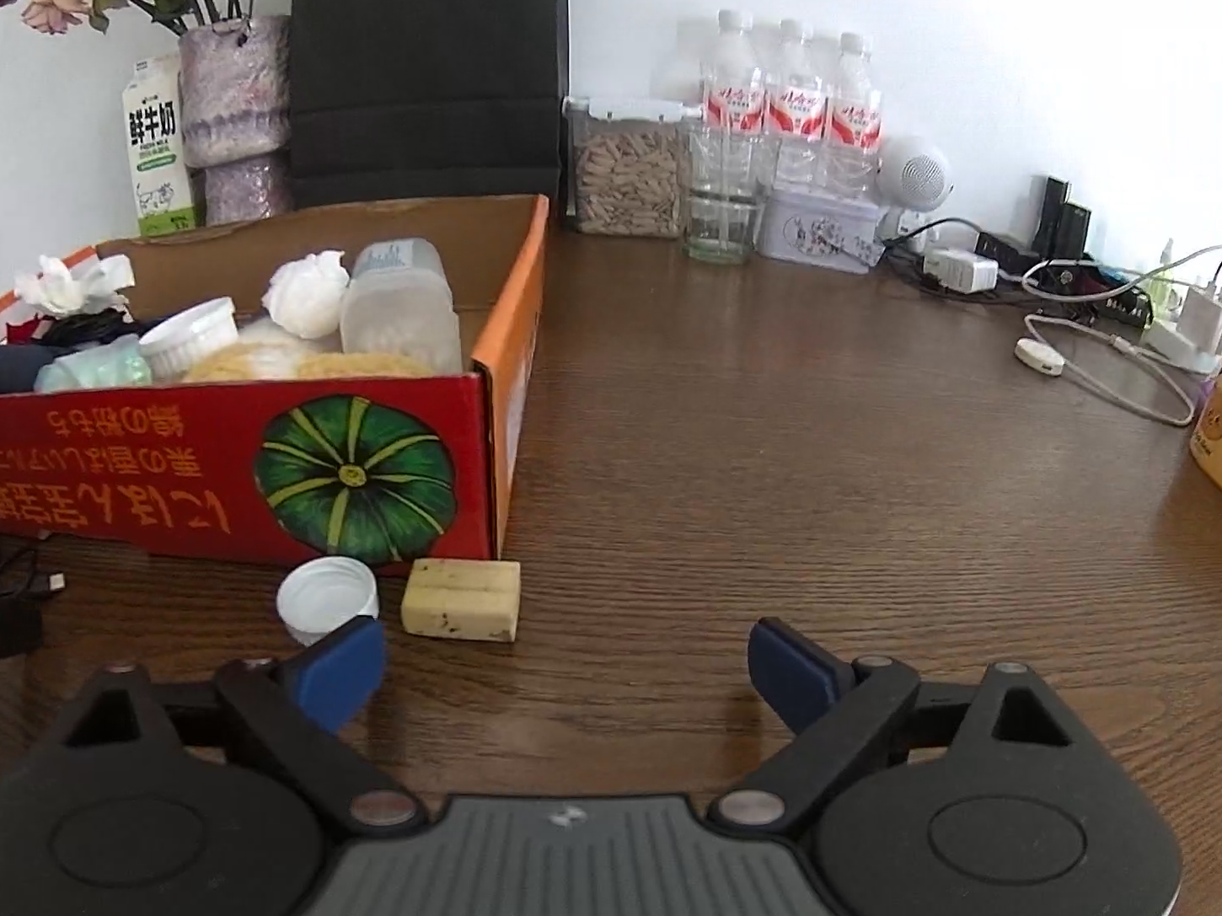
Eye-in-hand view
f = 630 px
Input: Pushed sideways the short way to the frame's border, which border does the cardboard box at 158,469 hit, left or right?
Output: Left.
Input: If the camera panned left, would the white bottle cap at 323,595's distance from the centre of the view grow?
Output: No.
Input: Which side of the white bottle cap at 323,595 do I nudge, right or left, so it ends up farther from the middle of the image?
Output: Right.
